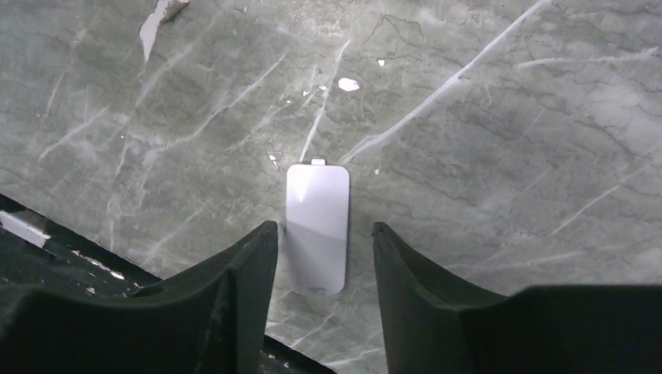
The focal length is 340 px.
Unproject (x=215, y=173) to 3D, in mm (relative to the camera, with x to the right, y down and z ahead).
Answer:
(-57, -6, 157)

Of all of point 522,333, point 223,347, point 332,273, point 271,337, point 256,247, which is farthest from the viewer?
point 271,337

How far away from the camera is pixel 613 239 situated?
0.139 meters

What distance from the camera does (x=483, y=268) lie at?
15.1 cm

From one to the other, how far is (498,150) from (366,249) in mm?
70

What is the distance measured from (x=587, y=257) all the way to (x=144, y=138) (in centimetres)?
20.4

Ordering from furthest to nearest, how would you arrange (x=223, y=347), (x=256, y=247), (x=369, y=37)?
(x=369, y=37)
(x=256, y=247)
(x=223, y=347)

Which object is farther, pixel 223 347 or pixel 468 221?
pixel 468 221

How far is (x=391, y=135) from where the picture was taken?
5.52 inches

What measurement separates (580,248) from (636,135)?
0.049 meters

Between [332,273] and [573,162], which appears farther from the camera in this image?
[332,273]

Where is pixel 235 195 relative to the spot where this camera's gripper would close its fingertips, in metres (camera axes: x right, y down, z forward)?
(-0.042, -0.014, 0.009)

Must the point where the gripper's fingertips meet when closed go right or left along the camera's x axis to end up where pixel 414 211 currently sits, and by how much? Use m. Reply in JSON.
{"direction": "right", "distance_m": 0.040}

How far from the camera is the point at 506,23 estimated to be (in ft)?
0.403

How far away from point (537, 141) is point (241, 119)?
4.80 inches

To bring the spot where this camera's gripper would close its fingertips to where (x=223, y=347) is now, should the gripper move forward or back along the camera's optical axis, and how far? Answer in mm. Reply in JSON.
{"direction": "back", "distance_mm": 70}

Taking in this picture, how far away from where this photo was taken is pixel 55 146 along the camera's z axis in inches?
6.54

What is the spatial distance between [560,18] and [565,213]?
7.5 centimetres

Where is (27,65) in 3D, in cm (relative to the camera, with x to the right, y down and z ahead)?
(-14.4, -5.6, 15.6)

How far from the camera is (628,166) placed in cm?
13.0

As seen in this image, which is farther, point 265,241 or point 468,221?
point 468,221

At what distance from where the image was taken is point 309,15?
0.432ft

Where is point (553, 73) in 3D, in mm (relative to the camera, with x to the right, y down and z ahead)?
(80, -42, 125)

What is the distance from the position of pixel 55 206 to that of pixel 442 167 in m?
0.196

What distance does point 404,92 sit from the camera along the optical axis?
13.5 cm

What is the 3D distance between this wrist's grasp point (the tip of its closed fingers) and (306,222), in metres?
0.011

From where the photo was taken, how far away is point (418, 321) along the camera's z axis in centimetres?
6.6
